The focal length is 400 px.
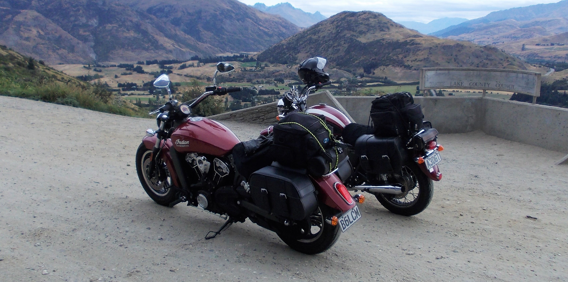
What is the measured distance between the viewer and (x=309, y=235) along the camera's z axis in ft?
11.3

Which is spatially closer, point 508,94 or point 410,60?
point 508,94

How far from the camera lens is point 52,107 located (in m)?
9.92

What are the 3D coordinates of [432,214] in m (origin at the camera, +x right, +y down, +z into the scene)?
(1.78, 0.89, 4.82)

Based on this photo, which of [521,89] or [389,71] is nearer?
[521,89]

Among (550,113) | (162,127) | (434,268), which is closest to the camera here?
(434,268)

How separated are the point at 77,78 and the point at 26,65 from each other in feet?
9.59

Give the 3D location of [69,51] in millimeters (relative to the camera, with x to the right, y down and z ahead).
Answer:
(-36638, -15334, 67906)

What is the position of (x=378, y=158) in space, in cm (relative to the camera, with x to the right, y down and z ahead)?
(105, 20, 444)

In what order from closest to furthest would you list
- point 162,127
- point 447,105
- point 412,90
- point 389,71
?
1. point 162,127
2. point 447,105
3. point 412,90
4. point 389,71

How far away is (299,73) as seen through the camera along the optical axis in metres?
5.40

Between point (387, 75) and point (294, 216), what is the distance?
17.7 m

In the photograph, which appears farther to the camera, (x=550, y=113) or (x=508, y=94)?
(x=508, y=94)

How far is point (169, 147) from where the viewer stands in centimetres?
424

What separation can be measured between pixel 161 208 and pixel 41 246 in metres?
1.41

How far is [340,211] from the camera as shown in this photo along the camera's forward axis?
3234 millimetres

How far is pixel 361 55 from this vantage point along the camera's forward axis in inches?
918

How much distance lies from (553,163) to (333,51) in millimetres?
18503

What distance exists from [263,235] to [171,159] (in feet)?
4.00

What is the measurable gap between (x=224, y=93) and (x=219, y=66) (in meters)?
0.28

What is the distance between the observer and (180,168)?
4004 millimetres

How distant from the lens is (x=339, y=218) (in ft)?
10.5

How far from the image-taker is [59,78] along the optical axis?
73.9ft
